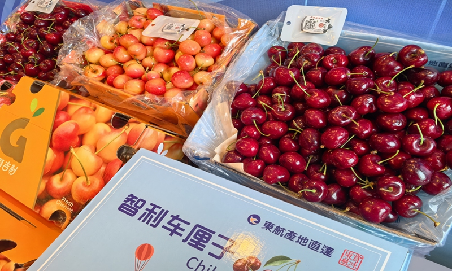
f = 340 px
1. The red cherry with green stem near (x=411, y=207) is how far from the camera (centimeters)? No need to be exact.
Roughly 27cm from the viewpoint.
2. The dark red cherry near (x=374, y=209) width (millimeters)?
It's about 25mm across.
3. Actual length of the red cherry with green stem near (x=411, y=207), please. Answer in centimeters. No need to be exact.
About 4cm, I think.
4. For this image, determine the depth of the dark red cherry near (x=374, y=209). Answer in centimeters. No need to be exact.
27cm.
